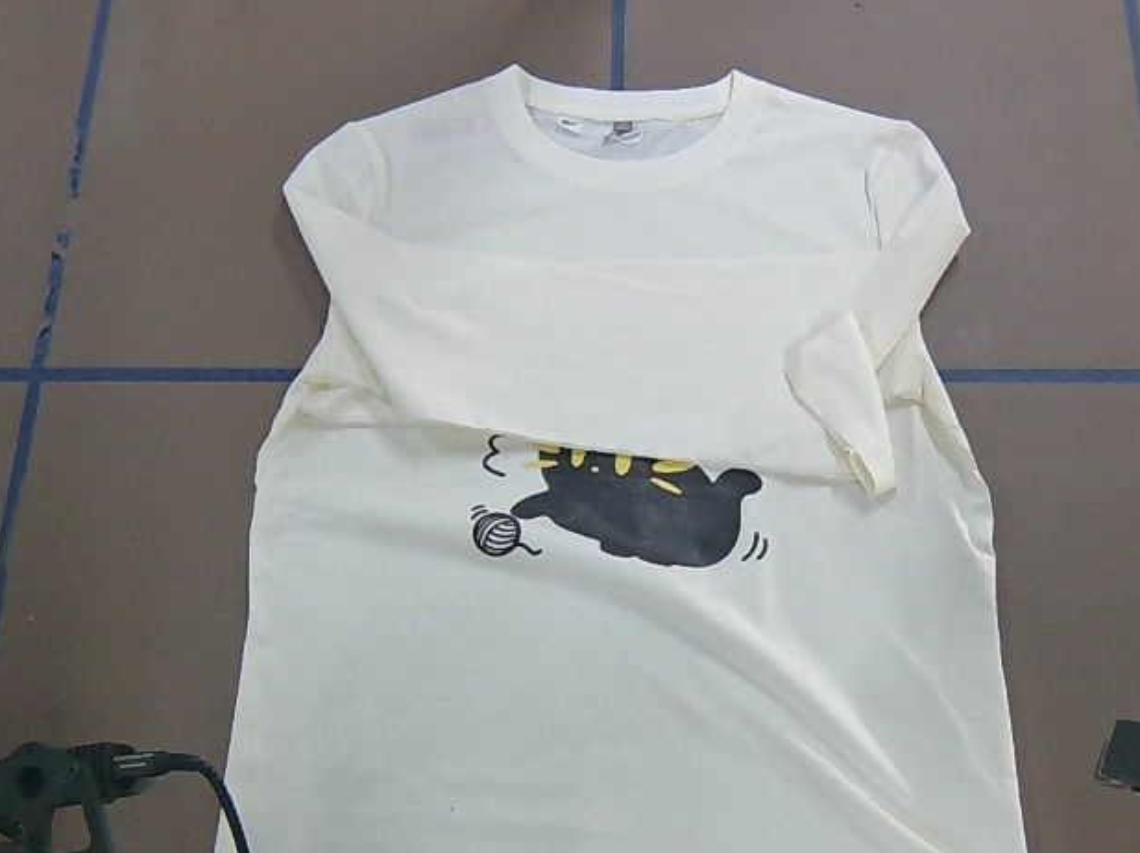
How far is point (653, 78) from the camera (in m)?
0.986
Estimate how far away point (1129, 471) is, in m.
0.882
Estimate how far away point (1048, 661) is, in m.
0.827
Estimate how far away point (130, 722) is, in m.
0.811
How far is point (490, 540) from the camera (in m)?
0.849
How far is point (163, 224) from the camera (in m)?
0.938
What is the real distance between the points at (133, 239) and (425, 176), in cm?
21.5
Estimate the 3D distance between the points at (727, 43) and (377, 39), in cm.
26.9
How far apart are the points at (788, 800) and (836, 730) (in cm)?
5.3
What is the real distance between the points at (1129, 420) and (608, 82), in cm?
45.9
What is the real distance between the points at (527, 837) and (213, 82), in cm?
61.8
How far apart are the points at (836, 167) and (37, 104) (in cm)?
60.2
